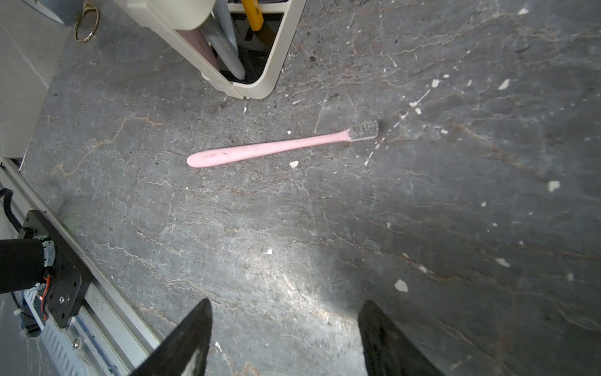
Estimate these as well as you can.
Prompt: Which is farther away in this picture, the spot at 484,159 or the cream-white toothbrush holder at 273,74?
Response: The cream-white toothbrush holder at 273,74.

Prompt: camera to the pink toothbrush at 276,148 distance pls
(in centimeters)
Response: 18.2 cm.

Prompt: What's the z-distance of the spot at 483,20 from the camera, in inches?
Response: 5.5 in.

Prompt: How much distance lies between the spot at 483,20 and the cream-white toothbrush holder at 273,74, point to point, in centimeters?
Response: 15.2 cm.

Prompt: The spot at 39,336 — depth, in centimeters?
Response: 28.8 cm.

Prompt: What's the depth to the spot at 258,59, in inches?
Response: 7.7 in.

